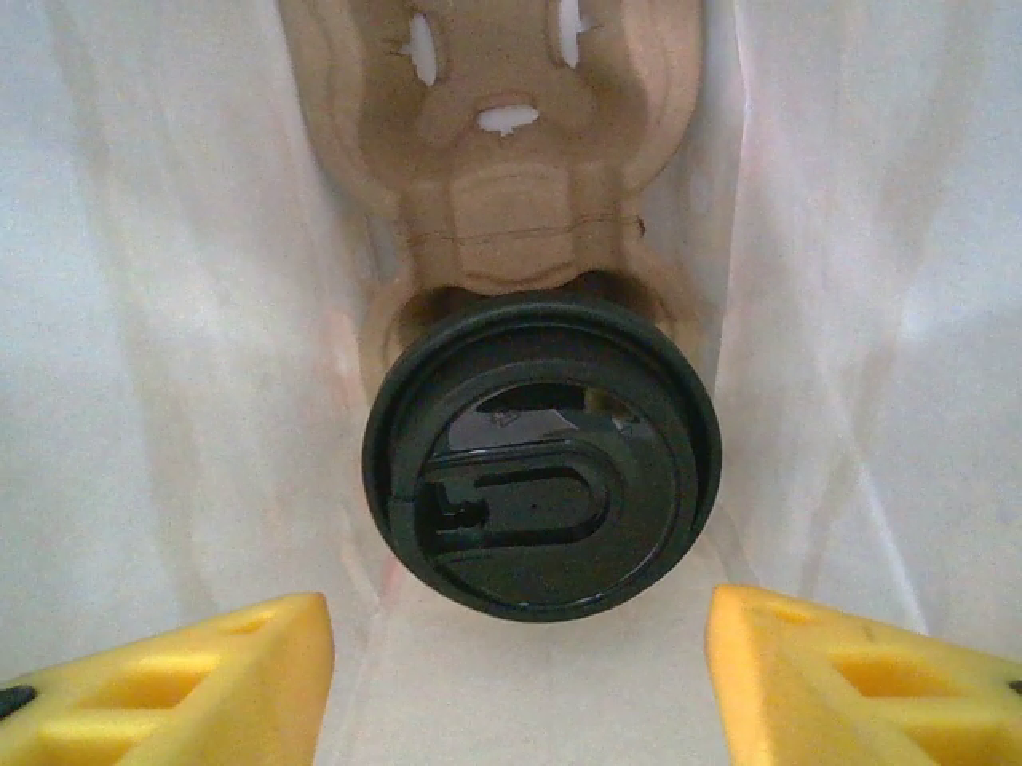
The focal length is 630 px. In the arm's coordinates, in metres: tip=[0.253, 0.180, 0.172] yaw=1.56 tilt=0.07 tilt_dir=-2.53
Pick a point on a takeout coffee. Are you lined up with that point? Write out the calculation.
Takeout coffee: pixel (542, 481)
Spot straight below the gripper: (526, 449)
Error right in the picture: about 0.003 m
Error up in the picture: about -0.009 m
Picture right, in the arm's axes = (cos(yaw), sin(yaw)) = (cos(1.56), sin(1.56)) = (0.011, 1.000)
Picture up, in the arm's axes = (-sin(yaw), cos(yaw)) = (-1.000, 0.011)
Move = error right * picture right + error up * picture up = 0.003 * (0.011, 1.000) + (-0.009) * (-1.000, 0.011) = (0.009, 0.003) m
New position = tip + move = (0.253, 0.180) + (0.009, 0.003) = (0.262, 0.183) m
Distance to move = sqrt(0.009^2 + 0.003^2) = 0.009 m
Lined up (within 0.02 m)? 0.009 < 0.02, so yes
